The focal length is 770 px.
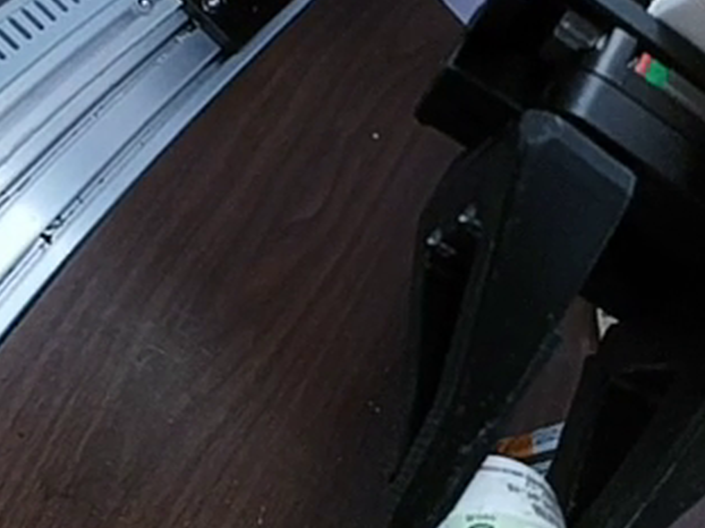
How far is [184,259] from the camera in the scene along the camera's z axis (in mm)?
419

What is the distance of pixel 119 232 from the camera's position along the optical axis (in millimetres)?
400

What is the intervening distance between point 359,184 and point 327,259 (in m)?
0.07

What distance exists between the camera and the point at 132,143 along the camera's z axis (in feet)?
1.39

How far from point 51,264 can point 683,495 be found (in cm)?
32.9

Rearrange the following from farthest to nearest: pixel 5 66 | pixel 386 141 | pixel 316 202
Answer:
pixel 386 141
pixel 316 202
pixel 5 66

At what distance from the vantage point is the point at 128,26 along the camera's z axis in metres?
0.44

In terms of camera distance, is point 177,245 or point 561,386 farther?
point 561,386

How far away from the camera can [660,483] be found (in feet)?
0.38

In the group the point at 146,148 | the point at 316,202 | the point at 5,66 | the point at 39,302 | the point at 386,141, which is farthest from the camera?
the point at 386,141

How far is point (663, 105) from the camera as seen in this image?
0.11 m

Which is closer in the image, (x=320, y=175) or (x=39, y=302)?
(x=39, y=302)

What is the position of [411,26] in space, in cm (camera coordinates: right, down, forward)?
(4.8, -20.1, 63.0)

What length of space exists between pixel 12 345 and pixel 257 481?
0.477 ft

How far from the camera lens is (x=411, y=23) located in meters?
0.63

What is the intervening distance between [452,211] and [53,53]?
34.0 cm

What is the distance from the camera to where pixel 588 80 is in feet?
0.37

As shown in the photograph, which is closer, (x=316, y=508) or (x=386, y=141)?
(x=316, y=508)

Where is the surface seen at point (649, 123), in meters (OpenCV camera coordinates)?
(0.046, -0.022, 0.112)

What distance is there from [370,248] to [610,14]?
1.296ft

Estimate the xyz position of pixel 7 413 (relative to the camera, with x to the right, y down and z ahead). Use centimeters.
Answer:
(-16.1, 6.9, 33.0)

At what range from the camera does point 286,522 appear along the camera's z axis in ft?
1.30

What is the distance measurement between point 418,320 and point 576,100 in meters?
0.06
